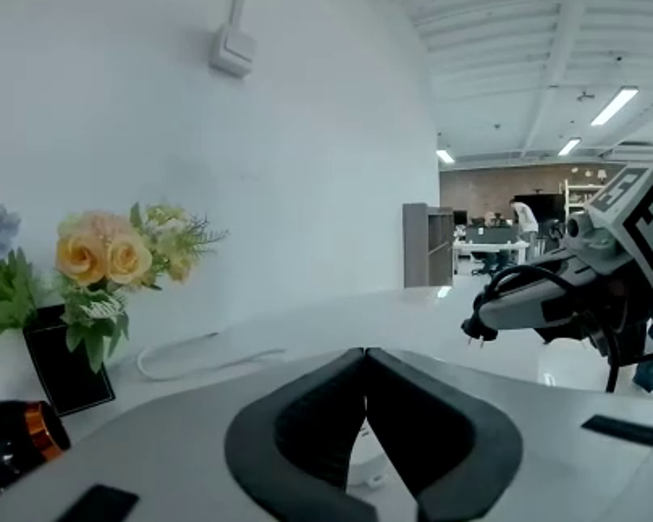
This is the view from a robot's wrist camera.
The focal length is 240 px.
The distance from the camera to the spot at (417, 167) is 1.50 m.
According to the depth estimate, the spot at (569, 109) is 2.06 m from the camera.
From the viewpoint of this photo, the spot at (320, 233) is 0.75 m away.
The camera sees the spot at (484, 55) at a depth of 1.65 m.
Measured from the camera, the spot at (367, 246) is 0.99 m away.
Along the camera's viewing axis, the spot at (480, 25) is 1.26 m out.
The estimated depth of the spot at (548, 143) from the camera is 3.27 m.
